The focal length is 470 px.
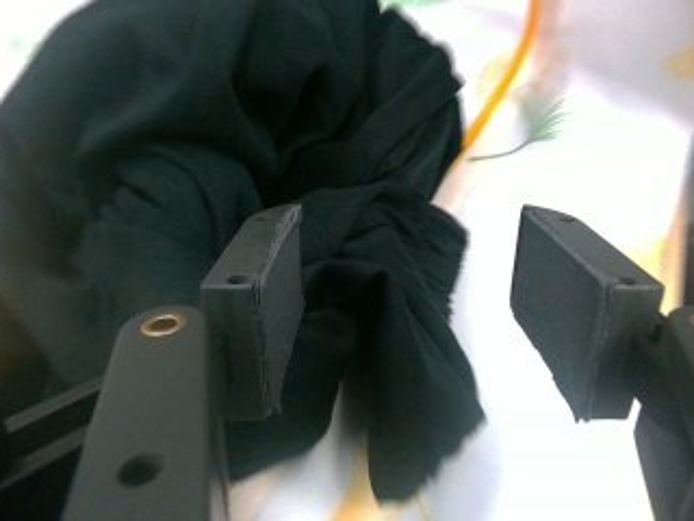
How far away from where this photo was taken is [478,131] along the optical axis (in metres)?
0.195

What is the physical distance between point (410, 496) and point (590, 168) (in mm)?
143

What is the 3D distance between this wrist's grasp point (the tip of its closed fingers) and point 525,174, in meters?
0.102

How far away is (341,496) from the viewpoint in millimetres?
123

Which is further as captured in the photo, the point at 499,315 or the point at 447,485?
the point at 499,315

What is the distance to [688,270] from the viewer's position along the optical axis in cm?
27.1

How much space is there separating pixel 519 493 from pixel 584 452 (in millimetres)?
23

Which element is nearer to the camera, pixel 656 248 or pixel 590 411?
pixel 590 411

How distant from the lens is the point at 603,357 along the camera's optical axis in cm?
7.4

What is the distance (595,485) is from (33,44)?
339 mm

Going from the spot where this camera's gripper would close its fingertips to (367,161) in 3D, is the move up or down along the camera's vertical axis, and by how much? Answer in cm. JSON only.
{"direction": "up", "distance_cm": 2.9}

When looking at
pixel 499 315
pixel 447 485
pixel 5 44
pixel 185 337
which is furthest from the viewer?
pixel 5 44

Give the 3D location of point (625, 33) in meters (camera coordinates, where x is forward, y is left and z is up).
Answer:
(0.192, -0.119, 0.097)

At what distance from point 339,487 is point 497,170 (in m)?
0.130

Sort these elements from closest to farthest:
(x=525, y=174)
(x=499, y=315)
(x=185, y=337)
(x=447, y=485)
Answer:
(x=185, y=337) → (x=447, y=485) → (x=499, y=315) → (x=525, y=174)

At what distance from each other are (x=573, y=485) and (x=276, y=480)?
82mm

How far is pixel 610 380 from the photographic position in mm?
75

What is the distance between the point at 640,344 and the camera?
2.76 inches

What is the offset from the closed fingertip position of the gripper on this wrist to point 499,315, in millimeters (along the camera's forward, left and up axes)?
(48, -39, -23)

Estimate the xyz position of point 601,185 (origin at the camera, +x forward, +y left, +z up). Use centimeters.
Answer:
(17.9, -10.1, 3.0)

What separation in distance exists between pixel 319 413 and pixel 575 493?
7.4 centimetres

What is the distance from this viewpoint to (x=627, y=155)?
7.28 inches

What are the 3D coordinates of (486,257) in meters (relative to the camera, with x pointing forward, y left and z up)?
(0.166, -0.051, 0.001)

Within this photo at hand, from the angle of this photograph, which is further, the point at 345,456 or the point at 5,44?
the point at 5,44

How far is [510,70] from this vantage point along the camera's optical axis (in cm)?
21.0

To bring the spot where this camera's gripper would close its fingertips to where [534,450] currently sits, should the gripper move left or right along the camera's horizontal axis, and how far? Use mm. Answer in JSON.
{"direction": "right", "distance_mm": 42}

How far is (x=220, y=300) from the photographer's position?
78mm
